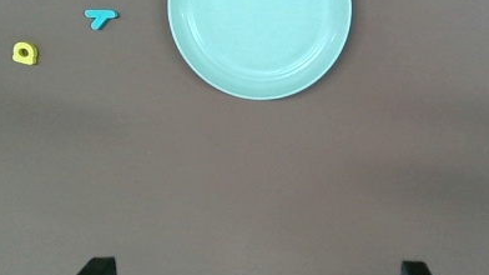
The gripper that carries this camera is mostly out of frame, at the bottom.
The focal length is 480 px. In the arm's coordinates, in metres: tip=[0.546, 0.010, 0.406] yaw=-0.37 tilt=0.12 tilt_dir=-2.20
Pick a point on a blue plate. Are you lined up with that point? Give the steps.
Blue plate: at (260, 6)
Where the gripper would land: (293, 66)
Error right in the image ~ -0.036 m
Error up in the image ~ 0.068 m
Image right, in the arm's axes = (cos(yaw), sin(yaw)) = (cos(-0.37), sin(-0.37)) = (0.932, -0.362)
Image up, in the arm's axes = (-sin(yaw), cos(yaw)) = (0.362, 0.932)
Move = error right * image right + error up * image up = -0.036 * (0.932, -0.362) + 0.068 * (0.362, 0.932) = (-0.009, 0.076) m
New position = tip + move = (0.546, 0.010) + (-0.009, 0.076) = (0.537, 0.086) m
Distance to move = sqrt((-0.009)**2 + 0.076**2) = 0.077 m
Lined up (within 0.02 m)? 0.077 >= 0.02, so no
